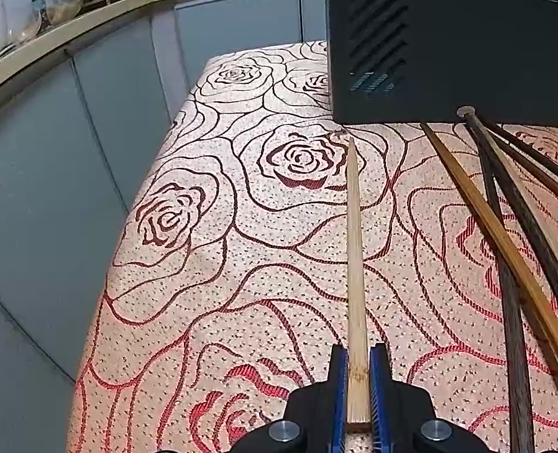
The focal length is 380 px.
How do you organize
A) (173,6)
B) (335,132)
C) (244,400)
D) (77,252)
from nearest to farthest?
(244,400) → (335,132) → (77,252) → (173,6)

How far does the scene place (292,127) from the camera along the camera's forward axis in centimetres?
29.3

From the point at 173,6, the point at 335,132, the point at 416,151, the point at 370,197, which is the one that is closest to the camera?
the point at 370,197

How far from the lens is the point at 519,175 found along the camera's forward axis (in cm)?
21.3

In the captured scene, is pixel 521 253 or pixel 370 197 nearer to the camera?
pixel 521 253

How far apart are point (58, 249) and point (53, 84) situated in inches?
11.96

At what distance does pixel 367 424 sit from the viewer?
0.364 ft

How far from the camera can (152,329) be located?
0.161 meters

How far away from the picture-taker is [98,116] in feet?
2.541

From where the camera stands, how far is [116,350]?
154 millimetres

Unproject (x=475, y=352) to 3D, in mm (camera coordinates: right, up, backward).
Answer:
(74, -48, -127)

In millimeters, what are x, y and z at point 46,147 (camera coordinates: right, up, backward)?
(-427, 149, -595)

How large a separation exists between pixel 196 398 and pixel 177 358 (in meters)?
0.021

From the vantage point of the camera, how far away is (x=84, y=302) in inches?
27.06

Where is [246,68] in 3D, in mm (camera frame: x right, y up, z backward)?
(-45, 192, -442)

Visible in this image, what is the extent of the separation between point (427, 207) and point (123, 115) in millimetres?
888

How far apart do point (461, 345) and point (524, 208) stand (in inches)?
3.87

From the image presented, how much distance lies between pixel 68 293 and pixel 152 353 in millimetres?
601

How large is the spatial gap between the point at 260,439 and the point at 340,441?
1.8cm

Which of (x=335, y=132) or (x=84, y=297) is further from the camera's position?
(x=84, y=297)

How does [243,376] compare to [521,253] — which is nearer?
[243,376]

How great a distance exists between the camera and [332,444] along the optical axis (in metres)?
0.074

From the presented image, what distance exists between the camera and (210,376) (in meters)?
0.139
